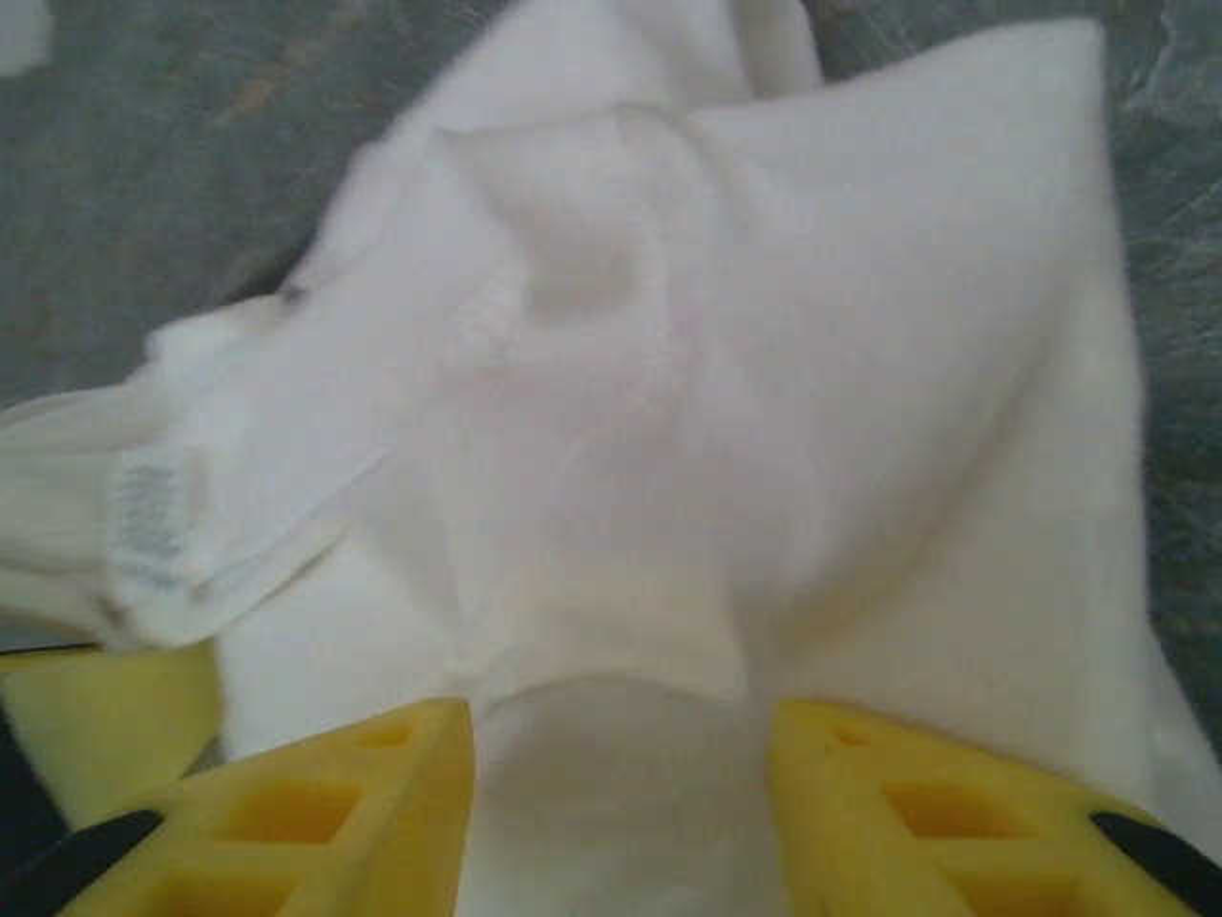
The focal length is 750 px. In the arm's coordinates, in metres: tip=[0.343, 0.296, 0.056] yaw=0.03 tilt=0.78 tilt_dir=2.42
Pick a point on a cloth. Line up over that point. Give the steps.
Cloth: at (697, 386)
Where the gripper would land: (626, 731)
Offset right in the image: about 0.008 m
Offset up in the image: about 0.044 m
Image right, in the arm's axes = (cos(yaw), sin(yaw)) = (cos(0.03), sin(0.03)) = (1.000, 0.030)
Image up, in the arm's axes = (-sin(yaw), cos(yaw)) = (-0.030, 1.000)
Move = offset right * image right + offset up * image up = 0.008 * (1.000, 0.030) + 0.044 * (-0.030, 1.000) = (0.007, 0.044) m
Goal = tip + move = (0.343, 0.296) + (0.007, 0.044) = (0.350, 0.340) m
Distance to move = sqrt(0.007^2 + 0.044^2) = 0.045 m
Lined up before the move (within 0.02 m)? 0.045 >= 0.02, so no
